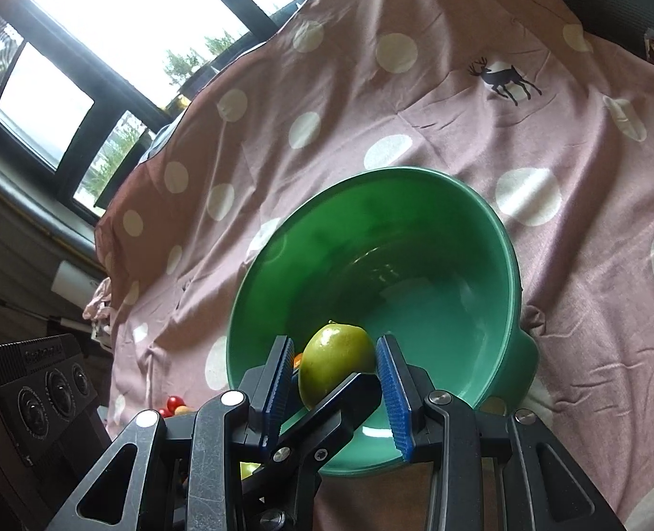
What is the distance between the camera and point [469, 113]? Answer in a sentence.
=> The z-distance from the camera to point [469, 113] is 29.1 centimetres.
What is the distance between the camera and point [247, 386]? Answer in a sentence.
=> The z-distance from the camera to point [247, 386] is 8.8 centimetres.
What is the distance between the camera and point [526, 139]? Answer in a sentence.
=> The z-distance from the camera to point [526, 139] is 23.0 centimetres.
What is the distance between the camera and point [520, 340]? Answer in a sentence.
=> The z-distance from the camera to point [520, 340] is 9.9 centimetres.
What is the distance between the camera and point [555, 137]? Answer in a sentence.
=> The z-distance from the camera to point [555, 137] is 21.1 centimetres.
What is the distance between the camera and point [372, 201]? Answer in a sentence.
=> The z-distance from the camera to point [372, 201] is 22.8 centimetres.
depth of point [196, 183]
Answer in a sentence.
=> The camera is separated from point [196, 183] by 54.3 centimetres.
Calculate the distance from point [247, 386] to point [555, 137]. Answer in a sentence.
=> The actual distance between point [247, 386] and point [555, 137] is close to 33.5 centimetres.
